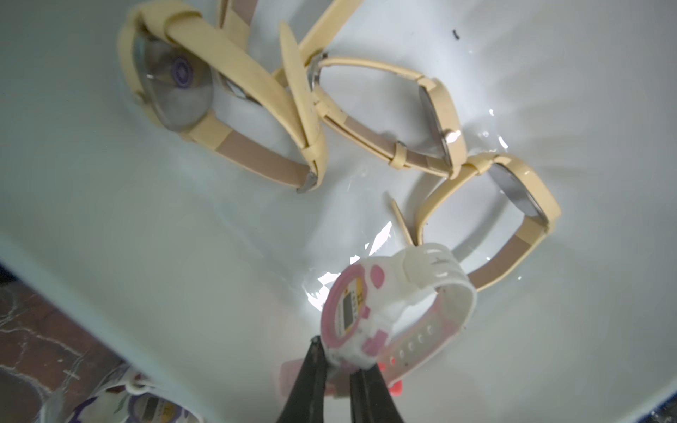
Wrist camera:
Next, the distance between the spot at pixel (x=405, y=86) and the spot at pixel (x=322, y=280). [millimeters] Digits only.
99
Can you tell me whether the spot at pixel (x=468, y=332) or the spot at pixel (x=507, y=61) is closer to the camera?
spot at pixel (x=507, y=61)
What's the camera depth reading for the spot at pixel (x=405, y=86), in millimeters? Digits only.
106
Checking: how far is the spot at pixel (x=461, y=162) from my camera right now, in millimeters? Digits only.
102
